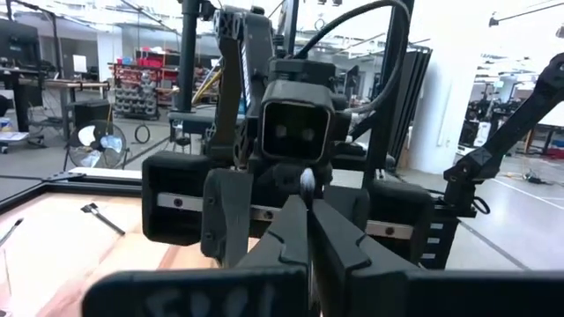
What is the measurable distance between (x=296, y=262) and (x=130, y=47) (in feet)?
17.359

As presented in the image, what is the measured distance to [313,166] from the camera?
0.183 meters

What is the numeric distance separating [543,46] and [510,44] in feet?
1.321

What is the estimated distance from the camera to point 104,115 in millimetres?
3552

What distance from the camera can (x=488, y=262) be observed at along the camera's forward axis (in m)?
2.075

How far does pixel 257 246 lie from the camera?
0.224ft

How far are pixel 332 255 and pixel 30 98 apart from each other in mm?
4772

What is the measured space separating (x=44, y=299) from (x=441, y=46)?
4547 millimetres

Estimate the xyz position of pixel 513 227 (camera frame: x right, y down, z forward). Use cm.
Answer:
(221.4, 64.5, 272.9)

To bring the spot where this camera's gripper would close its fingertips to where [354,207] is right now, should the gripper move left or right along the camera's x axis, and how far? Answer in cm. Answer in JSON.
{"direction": "right", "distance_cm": 2.9}

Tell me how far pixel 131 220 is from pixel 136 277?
57.2 centimetres

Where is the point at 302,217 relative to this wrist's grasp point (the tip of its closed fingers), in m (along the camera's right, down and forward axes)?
(-0.005, -0.002, -0.024)

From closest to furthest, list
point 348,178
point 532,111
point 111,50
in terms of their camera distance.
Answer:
point 532,111 → point 348,178 → point 111,50

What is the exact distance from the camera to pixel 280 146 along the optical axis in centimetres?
18.1

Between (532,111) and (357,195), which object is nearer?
(357,195)

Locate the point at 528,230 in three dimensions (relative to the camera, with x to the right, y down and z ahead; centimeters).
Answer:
(232.8, 66.2, 269.3)

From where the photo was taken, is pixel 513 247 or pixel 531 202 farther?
pixel 531 202

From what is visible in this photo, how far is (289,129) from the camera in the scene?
0.176 m

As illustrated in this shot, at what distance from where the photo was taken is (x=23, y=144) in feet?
11.571

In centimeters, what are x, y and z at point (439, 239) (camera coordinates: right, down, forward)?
(38.8, 19.8, 70.9)

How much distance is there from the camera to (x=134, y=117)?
14.781 feet

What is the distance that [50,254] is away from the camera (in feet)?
1.355

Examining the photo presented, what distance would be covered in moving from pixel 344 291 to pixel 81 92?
4.995 meters

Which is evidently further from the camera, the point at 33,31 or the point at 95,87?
the point at 95,87

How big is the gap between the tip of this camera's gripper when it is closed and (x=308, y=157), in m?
0.075

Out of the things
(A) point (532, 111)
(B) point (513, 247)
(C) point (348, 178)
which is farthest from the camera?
(B) point (513, 247)

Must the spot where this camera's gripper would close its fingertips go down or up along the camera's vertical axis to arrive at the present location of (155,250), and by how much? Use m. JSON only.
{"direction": "down", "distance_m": 0.122}
